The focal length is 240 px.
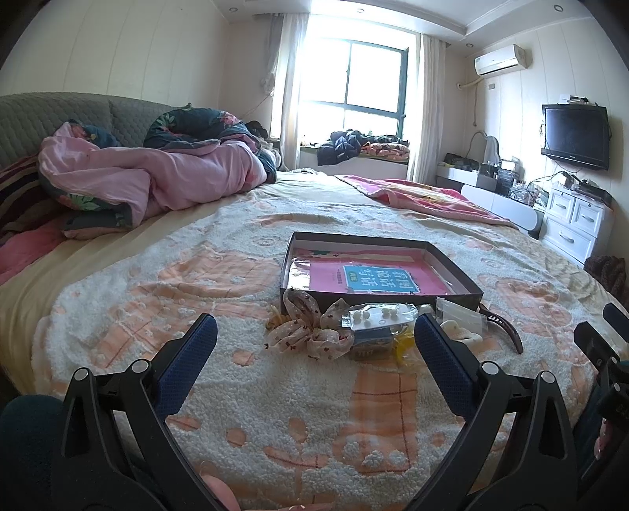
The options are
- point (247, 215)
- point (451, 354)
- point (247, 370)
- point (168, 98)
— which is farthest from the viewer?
point (168, 98)

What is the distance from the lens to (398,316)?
22.7 cm

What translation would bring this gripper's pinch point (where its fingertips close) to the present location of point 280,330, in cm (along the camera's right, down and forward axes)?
(-3.2, 4.4, 9.8)

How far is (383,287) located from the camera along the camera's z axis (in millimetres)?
373

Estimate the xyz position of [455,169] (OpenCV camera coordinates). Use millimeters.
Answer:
(1653, -943, 2364)

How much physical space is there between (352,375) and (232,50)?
3.514 meters

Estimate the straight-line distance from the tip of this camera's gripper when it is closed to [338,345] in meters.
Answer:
0.093

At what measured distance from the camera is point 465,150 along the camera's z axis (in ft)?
8.609

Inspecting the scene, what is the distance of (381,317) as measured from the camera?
0.755 feet

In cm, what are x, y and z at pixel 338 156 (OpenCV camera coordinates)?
(29.9, -113.2, 276.5)

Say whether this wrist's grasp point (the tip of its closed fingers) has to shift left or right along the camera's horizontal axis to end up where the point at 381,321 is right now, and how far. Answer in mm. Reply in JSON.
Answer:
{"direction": "right", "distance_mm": 67}

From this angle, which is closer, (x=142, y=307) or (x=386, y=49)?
(x=142, y=307)

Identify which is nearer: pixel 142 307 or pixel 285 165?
pixel 142 307

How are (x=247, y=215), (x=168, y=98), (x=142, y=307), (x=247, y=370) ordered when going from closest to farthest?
(x=247, y=370) → (x=142, y=307) → (x=247, y=215) → (x=168, y=98)

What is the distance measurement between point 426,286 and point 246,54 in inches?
130.29

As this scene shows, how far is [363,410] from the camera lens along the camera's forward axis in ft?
0.566

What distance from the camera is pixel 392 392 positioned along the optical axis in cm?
18.8

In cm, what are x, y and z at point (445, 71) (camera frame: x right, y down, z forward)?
(178.7, -243.2, 224.4)

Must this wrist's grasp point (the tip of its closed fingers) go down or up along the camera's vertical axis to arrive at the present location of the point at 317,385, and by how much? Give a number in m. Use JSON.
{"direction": "down", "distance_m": 0.086}

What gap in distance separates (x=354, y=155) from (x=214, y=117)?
195.7cm

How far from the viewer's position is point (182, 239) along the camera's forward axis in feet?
1.614

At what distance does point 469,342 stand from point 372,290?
175 mm

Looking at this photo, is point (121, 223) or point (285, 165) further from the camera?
point (285, 165)

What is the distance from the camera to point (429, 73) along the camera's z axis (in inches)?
86.39

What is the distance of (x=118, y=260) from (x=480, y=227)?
1.176 meters

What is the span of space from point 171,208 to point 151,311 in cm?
53.2

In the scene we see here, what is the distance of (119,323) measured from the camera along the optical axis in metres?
0.216
